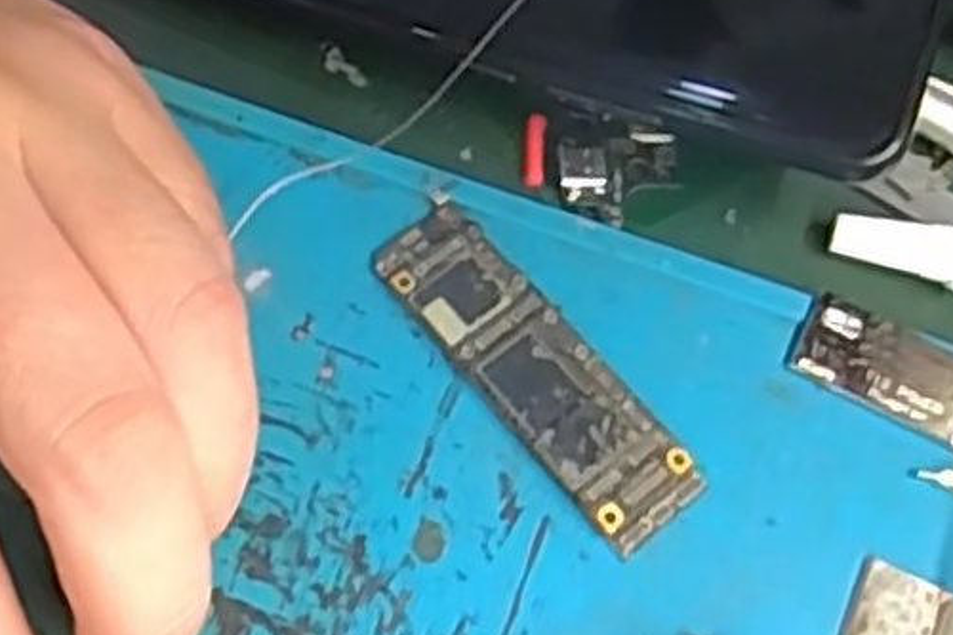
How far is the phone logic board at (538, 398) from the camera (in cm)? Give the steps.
Opposite edges: (408, 226), (668, 521)
Actual size ~ 6.5 cm
Apparent size = sqrt((668 - 408)**2 + (521 - 226)**2) = 393 px
Focal length ~ 1260 px
Depth = focal length * actual size / apparent size = 1260 * 6.5 / 393 = 20.8 cm
